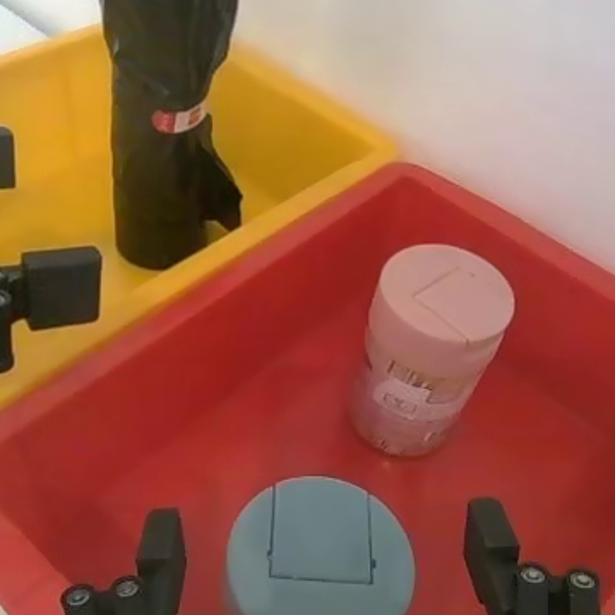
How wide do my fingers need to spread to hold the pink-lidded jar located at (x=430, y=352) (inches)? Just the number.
1.8
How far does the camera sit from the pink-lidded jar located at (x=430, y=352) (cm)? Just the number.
23.4
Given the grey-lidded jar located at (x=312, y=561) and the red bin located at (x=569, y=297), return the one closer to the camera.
grey-lidded jar
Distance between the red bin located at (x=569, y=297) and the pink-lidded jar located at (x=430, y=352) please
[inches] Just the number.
3.5
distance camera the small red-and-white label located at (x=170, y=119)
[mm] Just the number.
273
